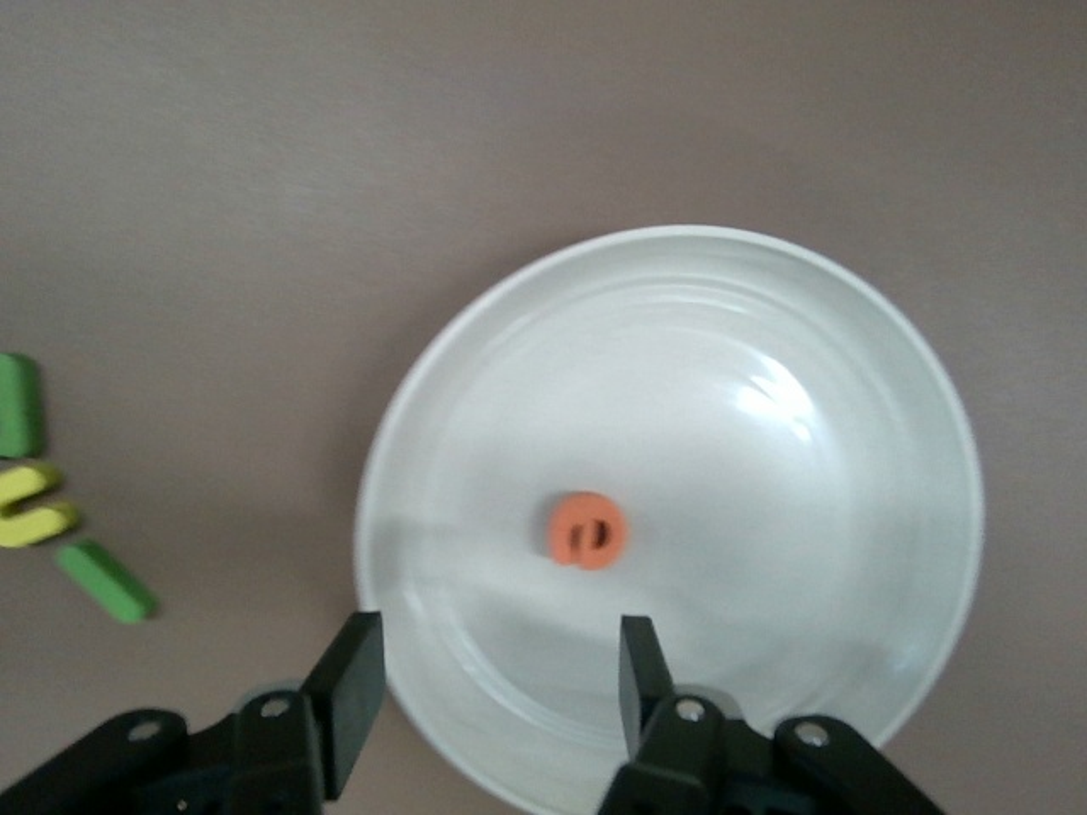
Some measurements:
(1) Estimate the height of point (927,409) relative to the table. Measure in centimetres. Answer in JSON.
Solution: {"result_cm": 2.2}
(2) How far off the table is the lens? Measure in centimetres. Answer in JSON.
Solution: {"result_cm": 22.0}
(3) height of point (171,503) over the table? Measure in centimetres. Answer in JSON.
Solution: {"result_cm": 0.0}
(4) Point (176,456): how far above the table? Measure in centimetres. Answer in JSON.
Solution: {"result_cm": 0.0}
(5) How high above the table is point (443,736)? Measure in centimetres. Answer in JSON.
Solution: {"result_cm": 2.1}
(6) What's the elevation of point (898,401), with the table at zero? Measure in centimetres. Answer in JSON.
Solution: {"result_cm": 1.7}
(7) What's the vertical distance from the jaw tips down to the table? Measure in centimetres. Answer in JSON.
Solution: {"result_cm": 6.4}
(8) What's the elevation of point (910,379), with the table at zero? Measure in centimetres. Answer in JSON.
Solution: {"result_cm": 2.1}
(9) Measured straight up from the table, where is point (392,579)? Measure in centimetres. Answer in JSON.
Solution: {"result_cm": 1.8}
